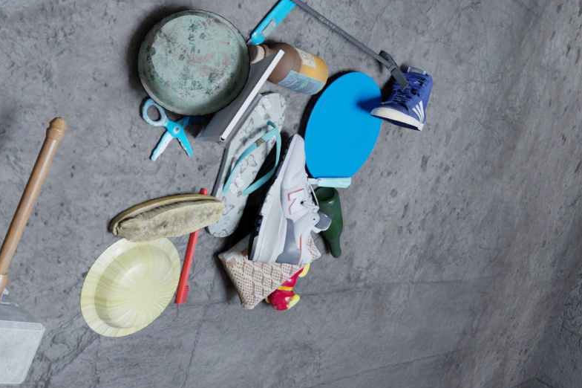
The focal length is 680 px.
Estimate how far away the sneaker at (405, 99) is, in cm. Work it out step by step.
Edges: (416, 67), (395, 124)
True size across the line of sight ≈ 11.9 cm
Size in pixels = √((416 - 395)² + (124 - 67)²) = 61 px
Distance from the camera = focal length × true size / size in pixels = 680 × 11.9 / 61 = 132.7 cm
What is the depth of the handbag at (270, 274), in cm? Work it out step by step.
Edges: (236, 291), (312, 239)
True size across the line of sight ≈ 17.1 cm
Size in pixels = √((312 - 236)² + (291 - 239)²) = 92 px
Distance from the camera = focal length × true size / size in pixels = 680 × 17.1 / 92 = 126.4 cm
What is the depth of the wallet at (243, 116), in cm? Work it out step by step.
Edges: (262, 95), (220, 145)
True size across the line of sight ≈ 10.1 cm
Size in pixels = √((262 - 220)² + (145 - 95)²) = 65 px
Distance from the camera = focal length × true size / size in pixels = 680 × 10.1 / 65 = 105.7 cm
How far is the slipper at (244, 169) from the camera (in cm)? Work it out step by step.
Edges: (277, 92), (210, 234)
True size across the line of sight ≈ 26.6 cm
Size in pixels = √((277 - 210)² + (234 - 92)²) = 157 px
Distance from the camera = focal length × true size / size in pixels = 680 × 26.6 / 157 = 115.2 cm
